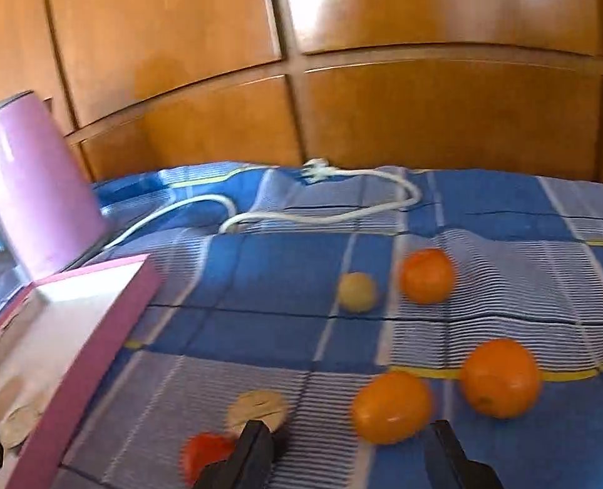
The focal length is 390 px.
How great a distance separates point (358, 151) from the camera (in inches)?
19.09

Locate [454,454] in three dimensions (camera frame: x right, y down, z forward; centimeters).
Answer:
(3.8, 5.2, 8.1)

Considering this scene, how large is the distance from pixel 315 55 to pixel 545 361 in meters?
0.42

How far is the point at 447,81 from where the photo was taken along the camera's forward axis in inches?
16.12

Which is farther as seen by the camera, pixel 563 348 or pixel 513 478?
pixel 563 348

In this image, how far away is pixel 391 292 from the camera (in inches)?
10.60

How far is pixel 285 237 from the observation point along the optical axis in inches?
13.44

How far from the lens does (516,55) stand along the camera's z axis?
367 mm

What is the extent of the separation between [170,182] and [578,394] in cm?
54.3

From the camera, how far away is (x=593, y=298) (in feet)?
0.71

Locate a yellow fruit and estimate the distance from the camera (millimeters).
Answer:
(356, 291), 252 millimeters

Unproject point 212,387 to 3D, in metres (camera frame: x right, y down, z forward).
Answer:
(-0.056, 0.084, 0.218)

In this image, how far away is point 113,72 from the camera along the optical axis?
0.50 metres

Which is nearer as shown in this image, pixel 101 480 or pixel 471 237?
pixel 101 480

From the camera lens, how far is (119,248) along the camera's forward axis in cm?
41.3

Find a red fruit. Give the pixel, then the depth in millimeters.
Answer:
[207,452], 152 millimeters

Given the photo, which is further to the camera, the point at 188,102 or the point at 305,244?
the point at 188,102

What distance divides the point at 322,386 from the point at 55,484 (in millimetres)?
178

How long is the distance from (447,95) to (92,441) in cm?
48.1
